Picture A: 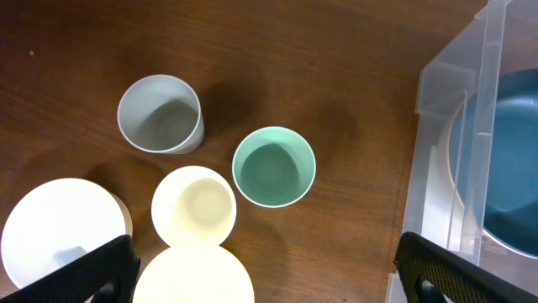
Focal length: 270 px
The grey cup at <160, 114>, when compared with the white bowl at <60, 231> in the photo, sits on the right.
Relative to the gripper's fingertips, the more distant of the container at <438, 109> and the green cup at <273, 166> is the container.
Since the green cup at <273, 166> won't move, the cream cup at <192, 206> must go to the right in the image to meet it.
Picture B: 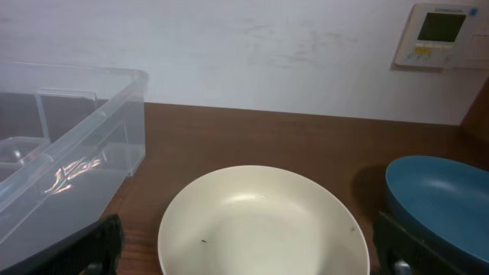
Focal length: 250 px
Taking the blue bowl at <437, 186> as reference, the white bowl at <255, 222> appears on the left side in the photo.
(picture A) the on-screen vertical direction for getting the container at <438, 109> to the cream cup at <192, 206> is down
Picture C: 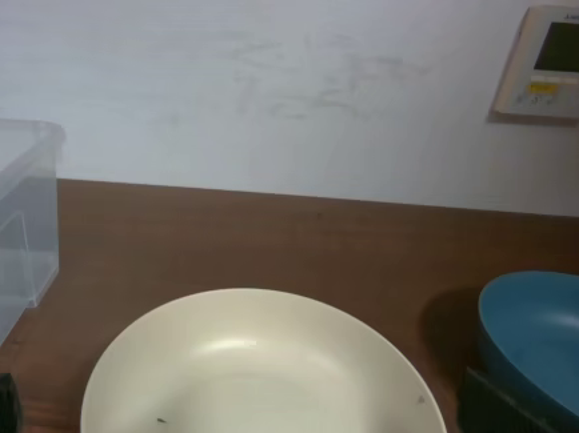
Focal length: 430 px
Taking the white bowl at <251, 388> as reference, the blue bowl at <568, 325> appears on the right side in the photo.
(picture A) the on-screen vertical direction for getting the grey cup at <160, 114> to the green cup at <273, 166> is down
